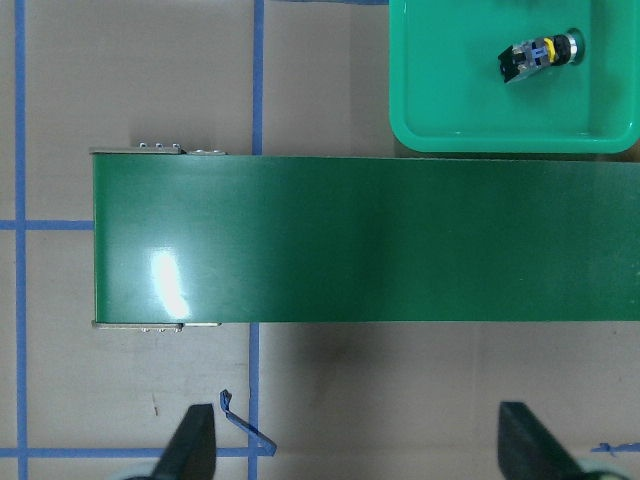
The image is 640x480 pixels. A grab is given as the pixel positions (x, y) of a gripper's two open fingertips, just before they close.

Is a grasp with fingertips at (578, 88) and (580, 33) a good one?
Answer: No

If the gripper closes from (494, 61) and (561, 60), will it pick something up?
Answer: No

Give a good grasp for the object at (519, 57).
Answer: [[530, 35], [542, 82]]

